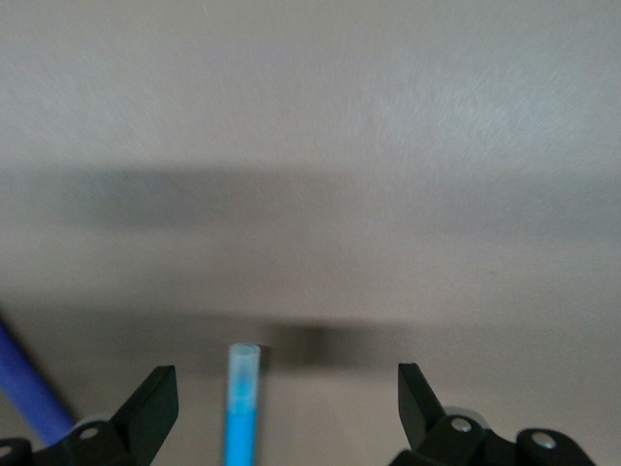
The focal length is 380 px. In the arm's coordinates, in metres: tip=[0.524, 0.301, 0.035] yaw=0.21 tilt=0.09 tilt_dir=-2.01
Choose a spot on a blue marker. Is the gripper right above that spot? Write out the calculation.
Blue marker: at (245, 354)
Where the gripper would land: (294, 337)
Error right in the image ≈ -0.026 m
Error up in the image ≈ -0.009 m
Image right, in the arm's axes = (cos(yaw), sin(yaw)) = (cos(0.21), sin(0.21)) = (0.978, 0.208)
Image up, in the arm's axes = (-sin(yaw), cos(yaw)) = (-0.208, 0.978)
Move = error right * image right + error up * image up = -0.026 * (0.978, 0.208) + (-0.009) * (-0.208, 0.978) = (-0.024, -0.014) m
Goal = tip + move = (0.524, 0.301) + (-0.024, -0.014) = (0.500, 0.287) m
Length of the move = sqrt((-0.024)^2 + (-0.014)^2) = 0.028 m
Lined up (within 0.02 m)? 0.028 >= 0.02, so no
